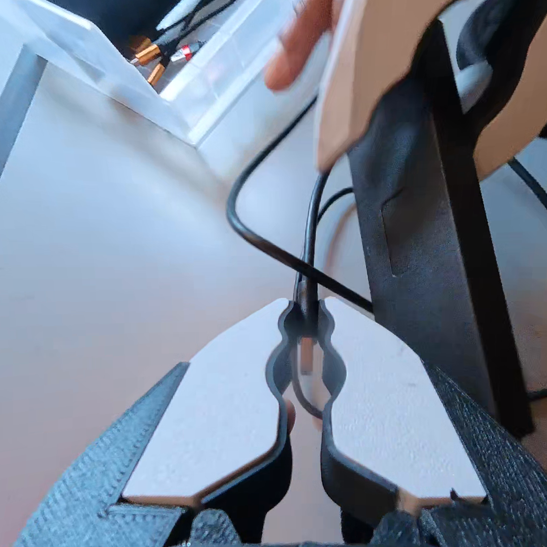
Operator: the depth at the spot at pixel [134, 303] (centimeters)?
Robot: roughly 27.6 centimeters
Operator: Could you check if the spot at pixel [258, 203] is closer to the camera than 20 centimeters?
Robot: no
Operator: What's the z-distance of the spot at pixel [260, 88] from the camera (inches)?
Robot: roughly 13.0 inches
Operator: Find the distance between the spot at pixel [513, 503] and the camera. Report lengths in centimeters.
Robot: roughly 5.4 centimeters
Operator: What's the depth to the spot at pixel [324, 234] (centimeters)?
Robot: roughly 25.1 centimeters
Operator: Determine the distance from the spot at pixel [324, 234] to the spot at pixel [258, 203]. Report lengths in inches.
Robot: roughly 2.3 inches
